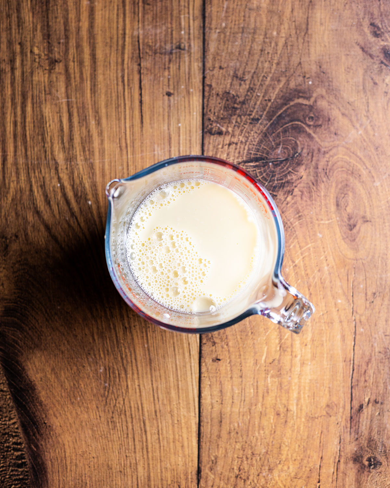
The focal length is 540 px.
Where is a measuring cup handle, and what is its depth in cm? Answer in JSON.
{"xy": [286, 306], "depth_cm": 34.3}
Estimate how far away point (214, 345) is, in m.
0.417
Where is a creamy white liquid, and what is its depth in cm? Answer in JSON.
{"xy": [192, 246], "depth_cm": 36.9}
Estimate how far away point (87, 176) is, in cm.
41.5
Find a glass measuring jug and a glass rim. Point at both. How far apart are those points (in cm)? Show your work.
Glass measuring jug: pixel (269, 265), depth ≈ 35.8 cm
Glass rim: pixel (195, 159), depth ≈ 35.3 cm
Offset across the image ≈ 8.6 cm
Depth offset = 35.8 - 35.3 = 0.5 cm
Distance = sqrt(offset across the image^2 + depth offset^2) = sqrt(8.6^2 + 0.5^2) = 8.6 cm
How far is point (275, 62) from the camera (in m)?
0.418
